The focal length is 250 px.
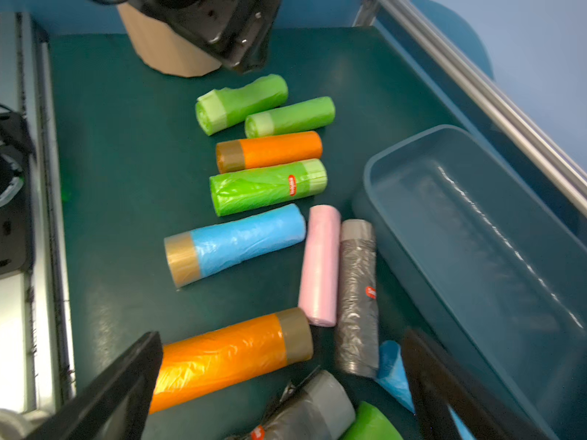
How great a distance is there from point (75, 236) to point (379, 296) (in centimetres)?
36.8

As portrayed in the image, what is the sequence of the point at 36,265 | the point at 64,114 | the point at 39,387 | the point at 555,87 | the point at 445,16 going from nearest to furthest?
the point at 39,387 < the point at 36,265 < the point at 64,114 < the point at 555,87 < the point at 445,16

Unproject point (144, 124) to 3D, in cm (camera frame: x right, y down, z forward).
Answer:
(-22.2, -13.4, 34.3)

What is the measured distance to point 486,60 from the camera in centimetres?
54.0

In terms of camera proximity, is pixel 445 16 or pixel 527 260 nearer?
pixel 527 260

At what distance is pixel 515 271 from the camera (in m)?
0.420

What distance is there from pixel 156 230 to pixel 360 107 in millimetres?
438

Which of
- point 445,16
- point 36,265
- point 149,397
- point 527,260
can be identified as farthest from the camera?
point 445,16

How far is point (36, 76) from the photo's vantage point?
12.66 inches

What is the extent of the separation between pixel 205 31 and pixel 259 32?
0.041 metres

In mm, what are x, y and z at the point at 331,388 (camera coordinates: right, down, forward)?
(33, 141, 232)

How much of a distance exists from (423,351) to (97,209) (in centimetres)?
33.8

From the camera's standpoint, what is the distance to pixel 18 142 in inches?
10.20

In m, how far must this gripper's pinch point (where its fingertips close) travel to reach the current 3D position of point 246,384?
0.189

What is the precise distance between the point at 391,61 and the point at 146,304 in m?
0.715

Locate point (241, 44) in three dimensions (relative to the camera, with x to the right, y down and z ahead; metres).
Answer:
(-0.041, -0.128, 0.185)

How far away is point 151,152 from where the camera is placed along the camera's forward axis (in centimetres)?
32.6

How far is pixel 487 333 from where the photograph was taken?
1.171 feet

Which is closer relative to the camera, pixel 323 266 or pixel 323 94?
pixel 323 266

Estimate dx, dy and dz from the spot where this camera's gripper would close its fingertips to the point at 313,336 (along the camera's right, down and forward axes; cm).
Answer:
(2.5, 7.4, 19.1)

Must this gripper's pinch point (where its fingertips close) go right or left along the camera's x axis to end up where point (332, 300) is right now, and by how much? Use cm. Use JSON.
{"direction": "right", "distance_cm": 4.5}

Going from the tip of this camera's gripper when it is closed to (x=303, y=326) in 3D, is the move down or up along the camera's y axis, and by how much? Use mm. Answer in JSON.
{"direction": "down", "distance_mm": 49}

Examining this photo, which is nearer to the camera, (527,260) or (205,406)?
(205,406)

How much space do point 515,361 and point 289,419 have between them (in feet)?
1.039

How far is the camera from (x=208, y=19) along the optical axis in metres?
0.171

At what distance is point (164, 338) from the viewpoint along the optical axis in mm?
243

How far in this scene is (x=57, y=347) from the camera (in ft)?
0.705
